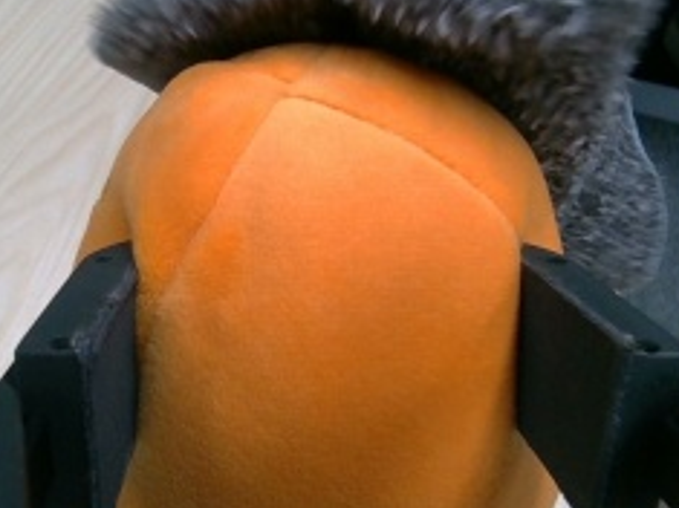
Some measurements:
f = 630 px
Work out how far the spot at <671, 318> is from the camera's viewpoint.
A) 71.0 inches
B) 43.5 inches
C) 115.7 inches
B) 43.5 inches

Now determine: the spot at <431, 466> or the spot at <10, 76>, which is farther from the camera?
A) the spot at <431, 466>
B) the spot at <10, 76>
B) the spot at <10, 76>

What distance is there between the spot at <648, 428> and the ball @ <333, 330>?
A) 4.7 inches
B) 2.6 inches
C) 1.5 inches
C) 1.5 inches

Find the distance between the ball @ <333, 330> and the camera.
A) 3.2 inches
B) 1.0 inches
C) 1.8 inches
A) 3.2 inches

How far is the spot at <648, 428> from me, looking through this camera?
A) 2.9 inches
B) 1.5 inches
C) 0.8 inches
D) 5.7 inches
A) 2.9 inches

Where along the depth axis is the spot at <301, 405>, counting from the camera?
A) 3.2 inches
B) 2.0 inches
A) 3.2 inches

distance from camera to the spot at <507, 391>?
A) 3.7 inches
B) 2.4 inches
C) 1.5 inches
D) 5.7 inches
A) 3.7 inches

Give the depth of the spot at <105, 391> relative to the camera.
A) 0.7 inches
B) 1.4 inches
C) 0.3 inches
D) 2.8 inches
D) 2.8 inches

